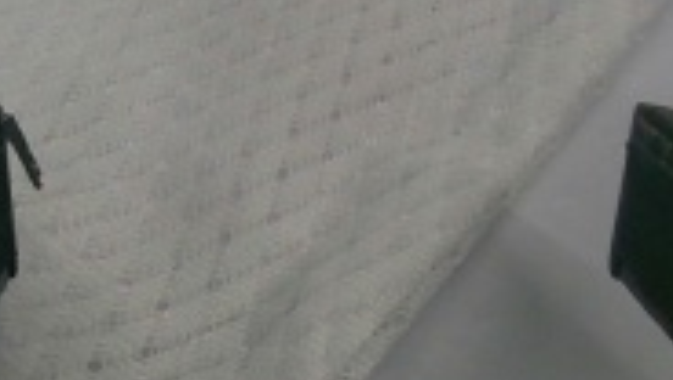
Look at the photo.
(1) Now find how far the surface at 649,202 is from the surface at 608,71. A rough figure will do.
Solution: approximately 5 cm
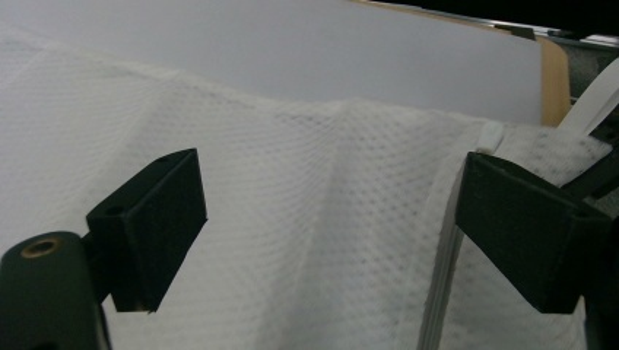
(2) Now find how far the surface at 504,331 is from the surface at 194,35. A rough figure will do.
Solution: approximately 30 cm
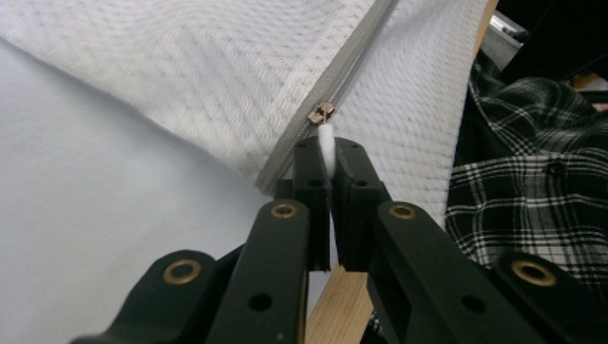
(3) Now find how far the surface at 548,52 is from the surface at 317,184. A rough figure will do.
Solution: approximately 49 cm
